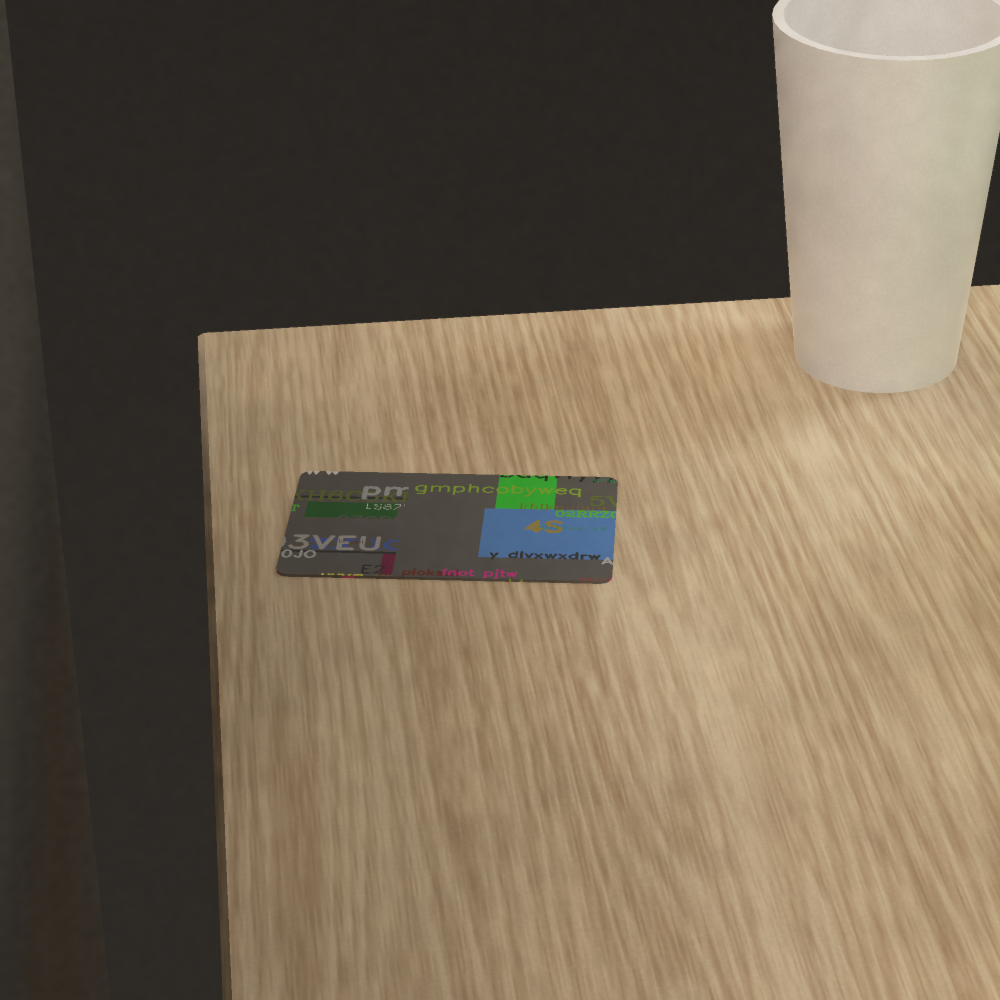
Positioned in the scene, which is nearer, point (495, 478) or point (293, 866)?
point (293, 866)

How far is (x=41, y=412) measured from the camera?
828 millimetres

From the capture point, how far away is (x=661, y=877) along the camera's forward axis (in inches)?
23.77

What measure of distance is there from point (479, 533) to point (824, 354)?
0.129 m

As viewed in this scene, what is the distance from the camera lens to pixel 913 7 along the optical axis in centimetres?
79.5

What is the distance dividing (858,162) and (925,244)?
1.26 inches

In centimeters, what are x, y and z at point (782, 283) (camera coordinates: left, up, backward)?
(-26.0, 20.0, -258.2)

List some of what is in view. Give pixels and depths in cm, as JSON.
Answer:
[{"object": "cup", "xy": [884, 180], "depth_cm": 75.8}]

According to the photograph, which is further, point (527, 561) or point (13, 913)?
point (527, 561)

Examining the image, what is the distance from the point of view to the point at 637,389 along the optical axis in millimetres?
802

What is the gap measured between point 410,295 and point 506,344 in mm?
1750

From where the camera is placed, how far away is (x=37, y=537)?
0.780 meters

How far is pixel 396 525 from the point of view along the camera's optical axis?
73.5cm

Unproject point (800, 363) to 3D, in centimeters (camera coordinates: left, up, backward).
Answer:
(-8.7, 4.0, -81.1)

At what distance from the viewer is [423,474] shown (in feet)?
2.487

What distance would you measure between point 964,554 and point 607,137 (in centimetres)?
220.7

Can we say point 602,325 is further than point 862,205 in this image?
Yes

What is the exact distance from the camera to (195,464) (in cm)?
229.7
